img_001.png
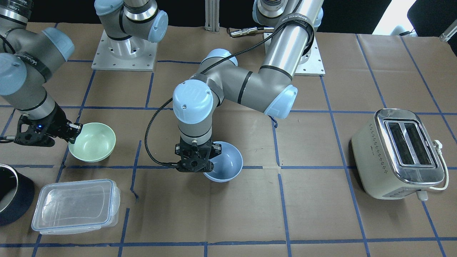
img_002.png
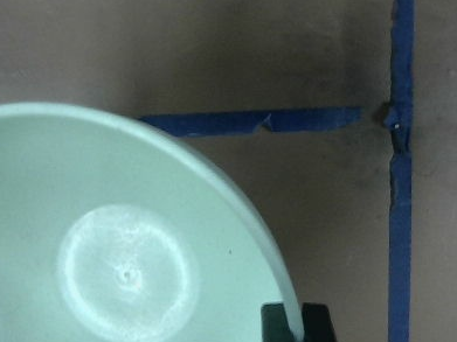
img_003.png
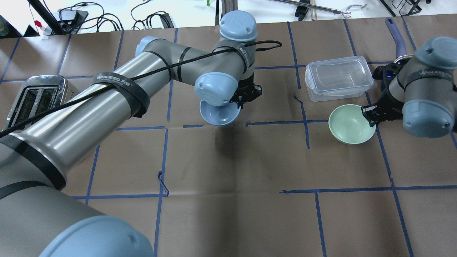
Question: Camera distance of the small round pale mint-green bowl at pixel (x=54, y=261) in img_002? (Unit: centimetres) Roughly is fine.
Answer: Approx. 20 cm.

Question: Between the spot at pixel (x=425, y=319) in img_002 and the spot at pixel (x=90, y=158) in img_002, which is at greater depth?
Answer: The spot at pixel (x=425, y=319) in img_002.

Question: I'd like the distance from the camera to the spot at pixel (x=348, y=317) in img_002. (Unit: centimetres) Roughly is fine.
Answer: Approx. 25 cm.

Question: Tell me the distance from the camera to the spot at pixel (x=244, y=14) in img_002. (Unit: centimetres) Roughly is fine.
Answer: Approx. 22 cm.

